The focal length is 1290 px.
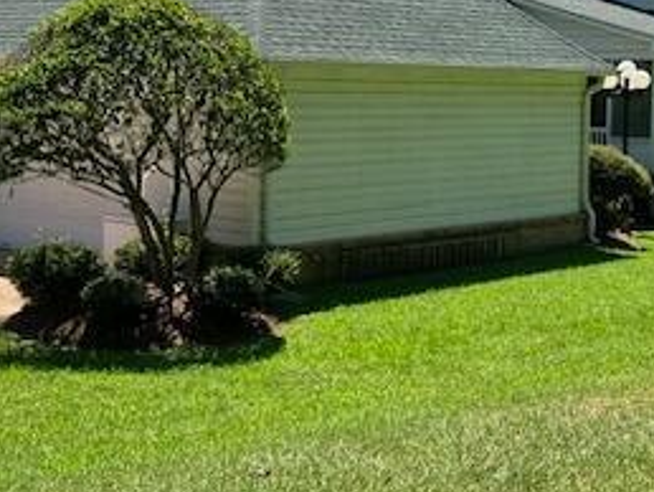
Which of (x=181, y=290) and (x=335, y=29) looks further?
(x=335, y=29)

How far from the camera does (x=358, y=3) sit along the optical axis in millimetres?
15368

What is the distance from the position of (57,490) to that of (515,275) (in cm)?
980

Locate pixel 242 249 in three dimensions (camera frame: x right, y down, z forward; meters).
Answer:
(-0.86, 0.03, 13.13)

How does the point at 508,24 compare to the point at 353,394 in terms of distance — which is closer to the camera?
the point at 353,394

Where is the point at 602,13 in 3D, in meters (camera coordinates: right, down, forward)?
(5.08, -4.27, 23.32)

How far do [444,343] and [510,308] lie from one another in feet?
6.62

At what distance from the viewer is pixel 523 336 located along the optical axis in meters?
11.6

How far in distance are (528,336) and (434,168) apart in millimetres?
4450

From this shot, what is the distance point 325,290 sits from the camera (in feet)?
45.7

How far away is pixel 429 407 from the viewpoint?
8.60 metres

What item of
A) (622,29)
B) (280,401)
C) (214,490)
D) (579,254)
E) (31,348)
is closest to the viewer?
(214,490)

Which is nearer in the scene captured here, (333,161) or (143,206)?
(143,206)

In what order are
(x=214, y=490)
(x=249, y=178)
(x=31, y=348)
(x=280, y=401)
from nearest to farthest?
(x=214, y=490), (x=280, y=401), (x=31, y=348), (x=249, y=178)

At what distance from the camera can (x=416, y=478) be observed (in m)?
5.97

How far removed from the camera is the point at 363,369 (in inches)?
402

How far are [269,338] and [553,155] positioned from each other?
300 inches

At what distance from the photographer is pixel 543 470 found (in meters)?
6.04

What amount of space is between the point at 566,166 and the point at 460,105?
2.79 metres

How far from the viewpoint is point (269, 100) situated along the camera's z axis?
1136cm

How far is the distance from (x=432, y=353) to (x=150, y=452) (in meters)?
3.77

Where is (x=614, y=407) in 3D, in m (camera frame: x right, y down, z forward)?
(1.73, 0.96, 7.82)

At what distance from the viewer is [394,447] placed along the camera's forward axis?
680cm
